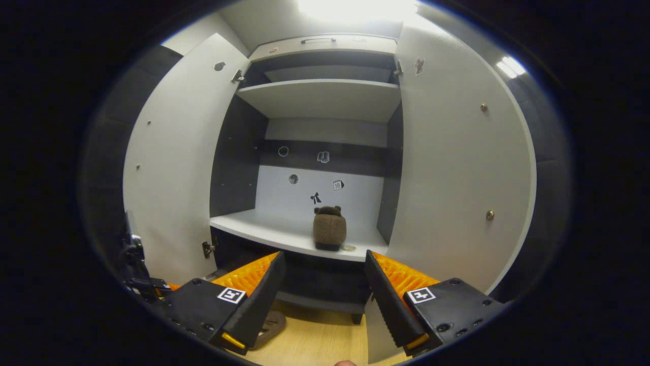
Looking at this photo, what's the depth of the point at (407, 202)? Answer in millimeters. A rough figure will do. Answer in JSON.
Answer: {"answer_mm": 250}
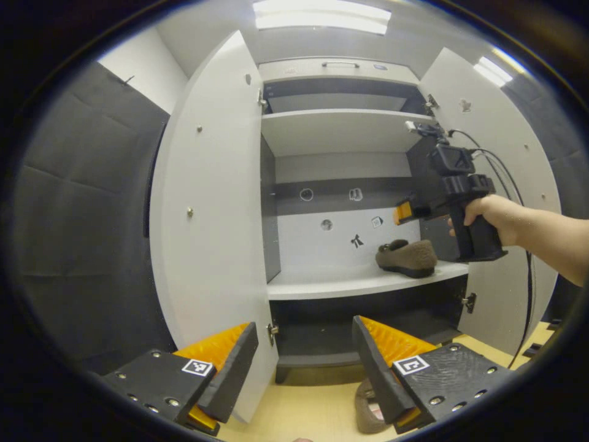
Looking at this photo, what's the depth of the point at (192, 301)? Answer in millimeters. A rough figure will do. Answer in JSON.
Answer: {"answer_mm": 145}
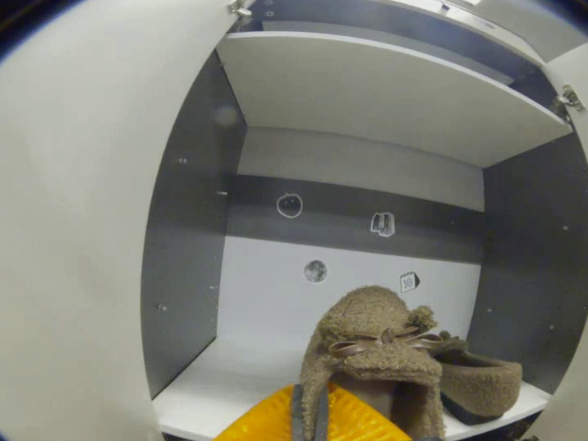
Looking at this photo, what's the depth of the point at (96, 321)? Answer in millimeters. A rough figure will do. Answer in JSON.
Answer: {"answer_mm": 125}
